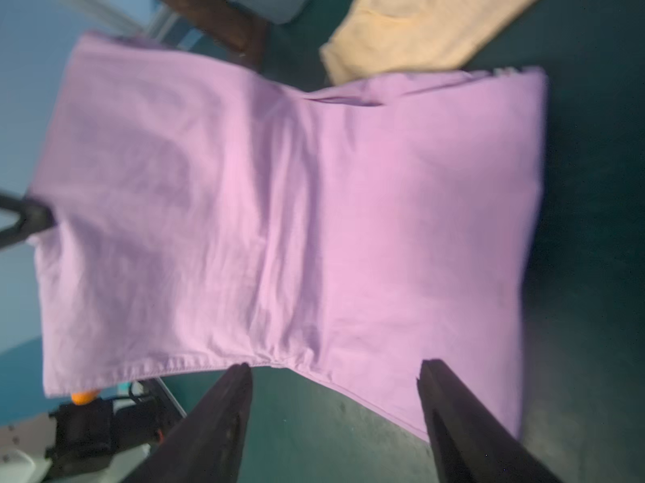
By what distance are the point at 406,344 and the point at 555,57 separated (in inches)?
7.60

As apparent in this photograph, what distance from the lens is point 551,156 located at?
0.518 feet

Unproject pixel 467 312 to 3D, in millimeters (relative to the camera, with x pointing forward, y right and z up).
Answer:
(162, 87, -39)

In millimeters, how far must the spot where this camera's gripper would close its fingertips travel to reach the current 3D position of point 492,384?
110

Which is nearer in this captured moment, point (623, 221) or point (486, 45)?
point (623, 221)

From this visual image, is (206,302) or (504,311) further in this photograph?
(206,302)

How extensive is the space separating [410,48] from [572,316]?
21.1 centimetres

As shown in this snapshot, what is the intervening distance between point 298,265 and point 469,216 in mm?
132

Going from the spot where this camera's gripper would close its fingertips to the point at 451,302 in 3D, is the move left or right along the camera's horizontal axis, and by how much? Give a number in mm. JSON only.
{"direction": "right", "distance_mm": 78}

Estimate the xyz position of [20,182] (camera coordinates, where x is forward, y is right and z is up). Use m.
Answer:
(0.575, -0.630, 0.116)

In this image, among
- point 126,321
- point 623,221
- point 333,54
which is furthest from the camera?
point 333,54

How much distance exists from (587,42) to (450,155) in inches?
3.68

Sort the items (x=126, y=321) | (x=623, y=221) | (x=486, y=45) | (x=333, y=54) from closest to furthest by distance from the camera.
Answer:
(x=623, y=221), (x=486, y=45), (x=126, y=321), (x=333, y=54)

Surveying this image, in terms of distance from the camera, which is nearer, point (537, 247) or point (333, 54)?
point (537, 247)

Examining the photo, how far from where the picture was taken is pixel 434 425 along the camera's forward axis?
0.290 ft

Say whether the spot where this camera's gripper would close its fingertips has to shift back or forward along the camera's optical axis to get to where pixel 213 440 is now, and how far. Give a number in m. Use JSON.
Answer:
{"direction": "back", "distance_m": 0.028}

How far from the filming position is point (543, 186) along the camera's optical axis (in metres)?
0.159

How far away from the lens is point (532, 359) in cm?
15.4

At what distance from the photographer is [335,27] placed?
0.300 meters

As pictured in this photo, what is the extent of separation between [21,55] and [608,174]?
0.944 meters

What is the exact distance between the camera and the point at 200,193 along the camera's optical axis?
223 millimetres

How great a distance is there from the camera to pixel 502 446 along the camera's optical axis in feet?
0.200

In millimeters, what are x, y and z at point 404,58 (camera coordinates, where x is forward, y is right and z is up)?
(223, 69, 144)

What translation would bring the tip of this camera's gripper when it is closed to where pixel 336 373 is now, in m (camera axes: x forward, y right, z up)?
(0.127, 0.009, -0.052)

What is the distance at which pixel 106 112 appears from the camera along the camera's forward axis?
0.199 meters

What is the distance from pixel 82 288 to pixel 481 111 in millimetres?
295

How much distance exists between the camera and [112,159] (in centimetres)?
20.2
